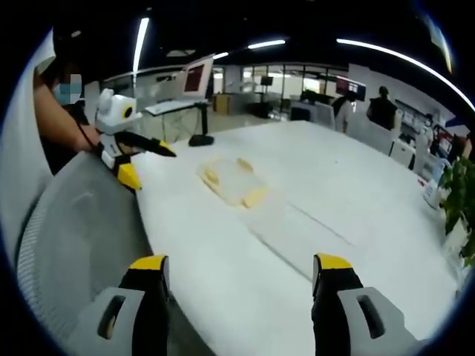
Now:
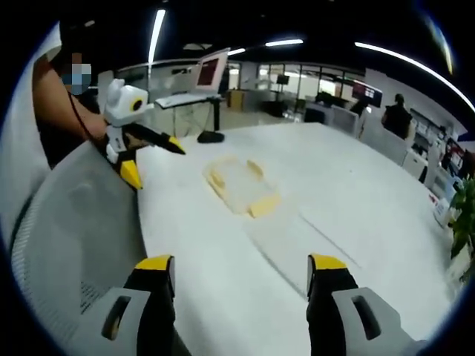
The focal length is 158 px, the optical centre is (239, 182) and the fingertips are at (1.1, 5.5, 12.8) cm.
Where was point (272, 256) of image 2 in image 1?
[270, 242]
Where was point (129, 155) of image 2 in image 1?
[125, 159]
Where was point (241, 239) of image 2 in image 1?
[238, 227]
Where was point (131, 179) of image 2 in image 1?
[130, 181]
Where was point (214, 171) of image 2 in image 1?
[208, 170]
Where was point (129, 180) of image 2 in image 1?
[127, 182]
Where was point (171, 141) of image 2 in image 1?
[161, 144]
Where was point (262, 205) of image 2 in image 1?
[255, 197]
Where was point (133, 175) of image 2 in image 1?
[132, 176]
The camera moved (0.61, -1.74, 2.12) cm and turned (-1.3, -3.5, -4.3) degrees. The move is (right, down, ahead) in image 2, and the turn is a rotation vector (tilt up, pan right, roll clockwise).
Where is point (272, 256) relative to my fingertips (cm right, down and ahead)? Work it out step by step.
In image 1: (270, 242)
Lens distortion: too large to triangulate
Depth ≈ 21.0 cm
Right of the camera ≈ 4.9 cm
Down from the camera ≈ 11.1 cm
From the fingertips = (right, down, depth) - fingertips = (4.9, 11.1, 21.0) - (1.1, 5.5, 12.8) = (3.8, 5.6, 8.2) cm
Would closing now pinch that exact spot? no
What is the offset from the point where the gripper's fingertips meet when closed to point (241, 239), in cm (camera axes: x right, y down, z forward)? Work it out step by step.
In image 1: (238, 227)
Lens distortion: small
Corrected for the turn = (238, 227) rotated by (1.3, 3.5, 4.3) degrees = (244, 223)
Shift in y = 223 - 239 = -16 px
Pixels from centre = 223 - 182 = 41 px
Depth = (focal length · move down - pixels from centre · move ahead) / shift = (158 · (-1.74) - 41 · 2.12) / (-16) = (-274.92 - 86.92) / (-16) = -361.84 / (-16) = 22.6 cm
Right of the camera ≈ 0.3 cm
Down from the camera ≈ 8.6 cm
From the fingertips = (right, down, depth) - fingertips = (0.3, 8.6, 22.6) - (1.1, 5.5, 12.8) = (-0.8, 3.1, 9.8) cm
Would closing now pinch that exact spot? no
